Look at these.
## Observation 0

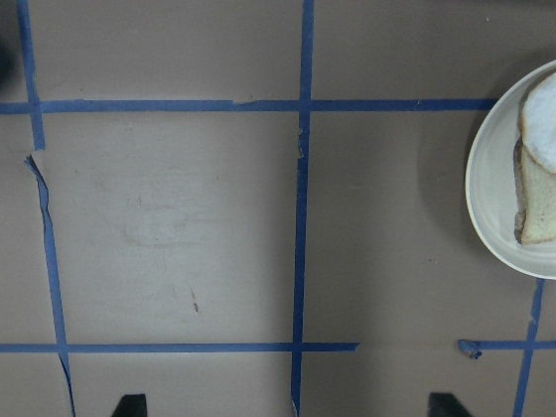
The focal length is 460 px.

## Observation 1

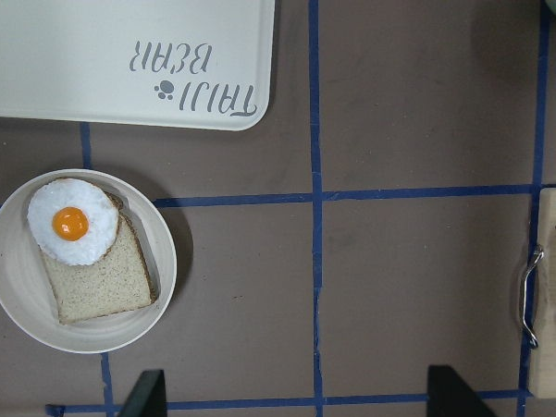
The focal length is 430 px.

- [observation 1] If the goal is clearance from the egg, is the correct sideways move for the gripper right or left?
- Right
